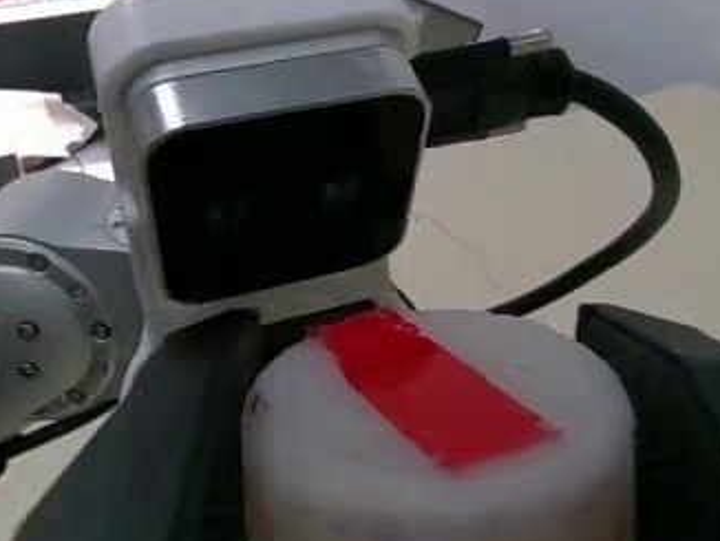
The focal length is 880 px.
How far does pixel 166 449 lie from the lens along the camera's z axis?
70 mm

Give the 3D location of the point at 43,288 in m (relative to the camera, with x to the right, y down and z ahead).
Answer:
(-0.080, 0.005, 0.216)

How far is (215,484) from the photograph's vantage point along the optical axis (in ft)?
0.23

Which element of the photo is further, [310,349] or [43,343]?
[43,343]

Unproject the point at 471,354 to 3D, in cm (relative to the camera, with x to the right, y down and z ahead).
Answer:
(1.1, 0.9, 8.9)

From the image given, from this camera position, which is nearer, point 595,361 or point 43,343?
point 595,361

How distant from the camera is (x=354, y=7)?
12.0 centimetres

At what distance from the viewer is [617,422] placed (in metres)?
0.08

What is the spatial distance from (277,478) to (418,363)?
0.02 m

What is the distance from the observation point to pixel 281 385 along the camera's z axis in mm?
87

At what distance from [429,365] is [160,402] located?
27 mm

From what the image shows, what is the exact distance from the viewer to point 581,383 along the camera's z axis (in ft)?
0.28

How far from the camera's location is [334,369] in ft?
0.29

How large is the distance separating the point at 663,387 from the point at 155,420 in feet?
0.15

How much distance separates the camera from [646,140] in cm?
17.2

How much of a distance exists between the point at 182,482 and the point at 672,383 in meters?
0.04

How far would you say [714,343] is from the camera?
0.09 meters

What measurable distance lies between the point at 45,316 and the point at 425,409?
0.529ft

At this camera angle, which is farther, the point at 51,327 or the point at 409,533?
the point at 51,327

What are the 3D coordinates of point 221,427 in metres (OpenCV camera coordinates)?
(-0.012, 0.014, 0.075)

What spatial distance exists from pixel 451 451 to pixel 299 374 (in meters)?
0.02
